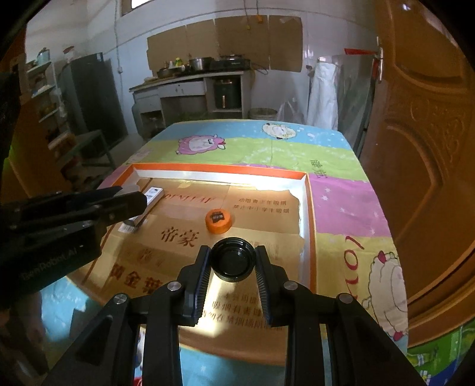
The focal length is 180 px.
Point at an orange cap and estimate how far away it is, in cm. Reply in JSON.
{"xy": [218, 221], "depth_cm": 20.4}
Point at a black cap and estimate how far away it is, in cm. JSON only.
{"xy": [233, 256], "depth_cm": 11.4}
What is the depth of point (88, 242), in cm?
6.4
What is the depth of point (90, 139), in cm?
105.9
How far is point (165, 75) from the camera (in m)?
1.342
